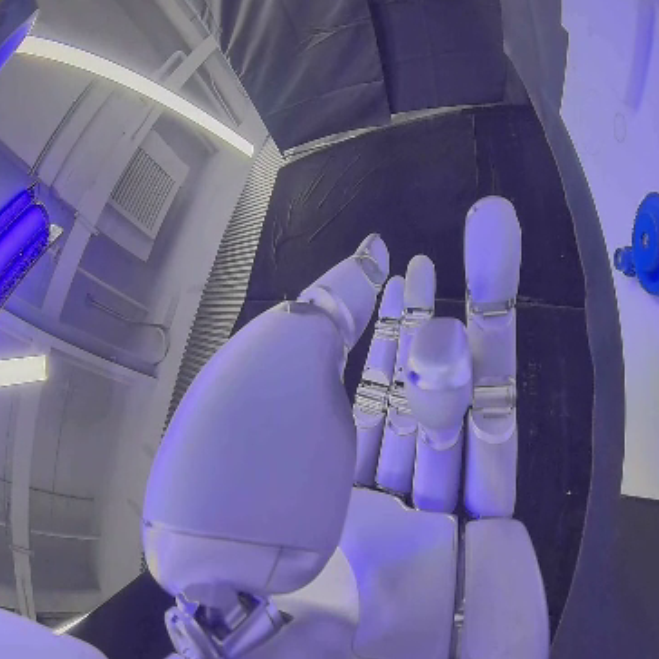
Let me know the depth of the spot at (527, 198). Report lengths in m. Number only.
0.69
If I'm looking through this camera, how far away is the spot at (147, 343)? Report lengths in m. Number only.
1.48
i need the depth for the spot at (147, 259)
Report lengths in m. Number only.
1.49
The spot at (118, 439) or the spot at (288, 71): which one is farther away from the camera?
spot at (118, 439)
